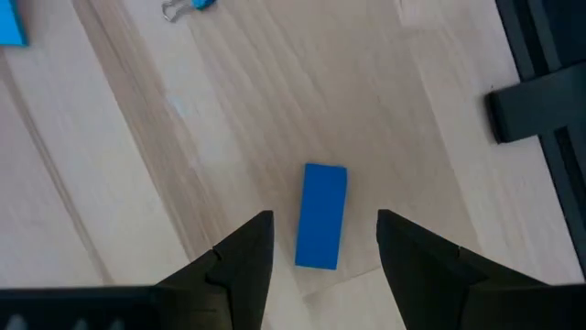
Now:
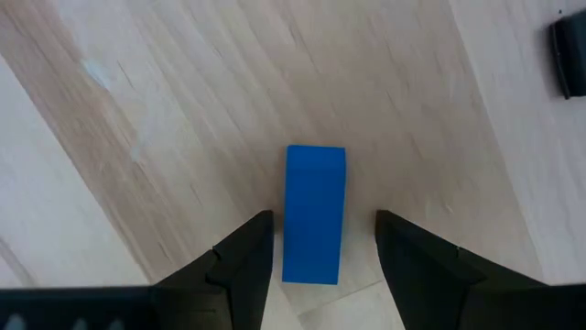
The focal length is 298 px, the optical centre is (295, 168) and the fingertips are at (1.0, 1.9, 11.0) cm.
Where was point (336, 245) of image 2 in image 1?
[337, 237]
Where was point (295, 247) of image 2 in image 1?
[306, 235]
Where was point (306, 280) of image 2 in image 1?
[312, 265]
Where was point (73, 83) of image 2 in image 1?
[157, 110]
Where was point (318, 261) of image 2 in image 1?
[322, 250]
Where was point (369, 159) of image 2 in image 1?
[363, 176]
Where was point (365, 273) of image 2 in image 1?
[358, 262]
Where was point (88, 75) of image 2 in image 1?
[168, 105]
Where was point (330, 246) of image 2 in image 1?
[332, 235]
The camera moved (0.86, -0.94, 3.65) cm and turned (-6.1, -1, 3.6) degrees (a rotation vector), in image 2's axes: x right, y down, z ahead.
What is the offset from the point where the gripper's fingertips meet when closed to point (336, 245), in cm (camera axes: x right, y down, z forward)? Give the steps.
Same point in image 1: (337, 237)
Lens distortion: small
With the camera's turn undone = (337, 237) rotated by (6.1, 1, -3.6) degrees = (345, 202)
Shift in y = 202 - 245 = -43 px
Pixels from centre = 202 - 168 = 34 px
Depth = (focal length * move down - pixels from centre * move ahead) / shift = (298 * (-0.94) - 34 * 3.65) / (-43) = (-280.12 - 124.1) / (-43) = -404.22 / (-43) = 9.4 cm
Right of the camera = (x - centre x) * depth / focal length = (336 - 295) * 9.4 / 298 = 1.3 cm
Down from the camera = (y - centre y) * depth / focal length = (245 - 168) * 9.4 / 298 = 2.4 cm
Offset = (right, down, depth) - fingertips = (1.3, 2.4, 9.4) - (1.0, 1.9, 11.0) = (0.3, 0.5, -1.6) cm
Would the fingertips close on that exact spot? yes
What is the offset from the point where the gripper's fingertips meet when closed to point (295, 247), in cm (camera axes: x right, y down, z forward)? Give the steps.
Same point in image 1: (306, 235)
Lens distortion: small
With the camera's turn undone = (306, 235) rotated by (6.1, 1, -3.6) degrees = (314, 201)
Shift in y = 201 - 247 = -46 px
Pixels from centre = 201 - 168 = 33 px
Depth = (focal length * move down - pixels from centre * move ahead) / shift = (298 * (-0.94) - 33 * 3.65) / (-46) = (-280.12 - 120.45) / (-46) = -400.57 / (-46) = 8.7 cm
Right of the camera = (x - centre x) * depth / focal length = (295 - 295) * 8.7 / 298 = 0.0 cm
Down from the camera = (y - centre y) * depth / focal length = (247 - 168) * 8.7 / 298 = 2.3 cm
Offset = (right, down, depth) - fingertips = (0.0, 2.3, 8.7) - (1.0, 1.9, 11.0) = (-1.0, 0.4, -2.3) cm
Would the fingertips close on that exact spot? yes
